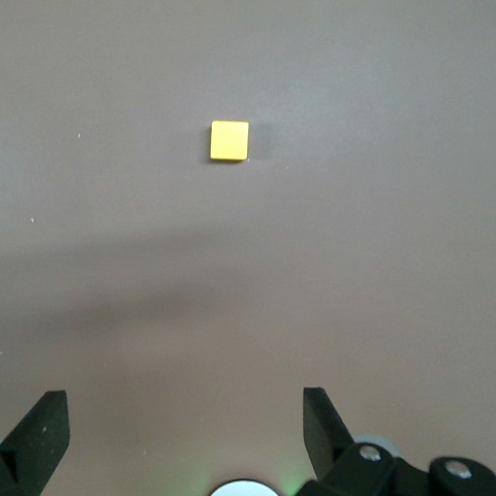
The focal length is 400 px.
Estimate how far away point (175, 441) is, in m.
0.70
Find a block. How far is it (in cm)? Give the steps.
Pixel: (228, 140)
Opposite edges: (229, 121), (229, 159)
Size in the image = 159 − 121 = 38 px
Physical size ≈ 5.2 cm
Depth = focal length × physical size ÷ size in the image = 400 × 5.2 ÷ 38 = 54.7 cm
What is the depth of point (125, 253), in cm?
63.4
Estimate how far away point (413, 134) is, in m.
0.58
